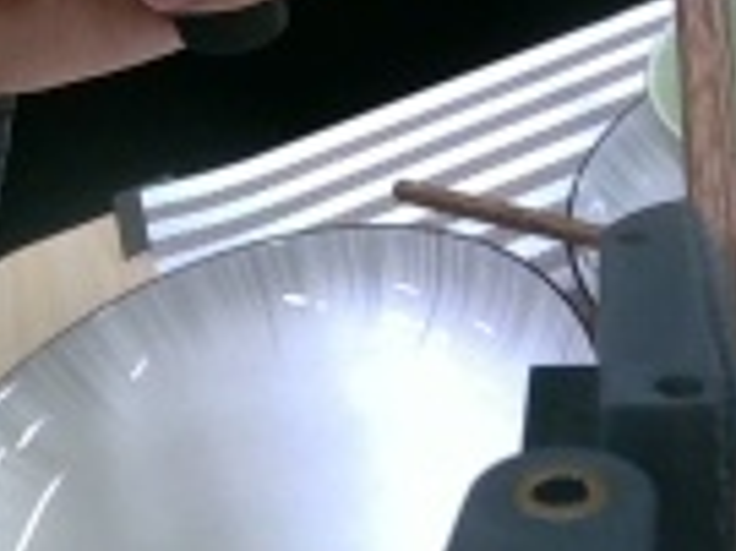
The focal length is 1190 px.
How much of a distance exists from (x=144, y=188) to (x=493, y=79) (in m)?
0.143

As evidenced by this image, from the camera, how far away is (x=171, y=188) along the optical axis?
481 mm

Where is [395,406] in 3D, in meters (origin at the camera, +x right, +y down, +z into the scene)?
(0.009, 0.036, 0.334)

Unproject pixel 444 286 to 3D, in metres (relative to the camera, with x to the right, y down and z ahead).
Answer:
(0.023, 0.003, 0.343)

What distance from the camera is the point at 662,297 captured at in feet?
0.297

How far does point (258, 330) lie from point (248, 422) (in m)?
0.030

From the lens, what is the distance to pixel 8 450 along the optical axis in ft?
1.107

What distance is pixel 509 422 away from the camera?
311 mm

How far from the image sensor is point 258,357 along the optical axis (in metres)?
0.361

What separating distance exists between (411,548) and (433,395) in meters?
0.048

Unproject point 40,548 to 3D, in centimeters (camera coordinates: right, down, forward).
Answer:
(-8.0, 6.8, 32.4)

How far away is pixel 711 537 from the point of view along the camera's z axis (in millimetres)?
77

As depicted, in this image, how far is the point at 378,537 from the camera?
304mm

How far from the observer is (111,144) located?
1.425 m

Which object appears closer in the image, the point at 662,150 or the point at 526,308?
the point at 526,308

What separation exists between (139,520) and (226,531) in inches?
0.96

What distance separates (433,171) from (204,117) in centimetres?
102.5

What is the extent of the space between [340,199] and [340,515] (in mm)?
159

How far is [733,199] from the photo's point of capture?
4.32 inches
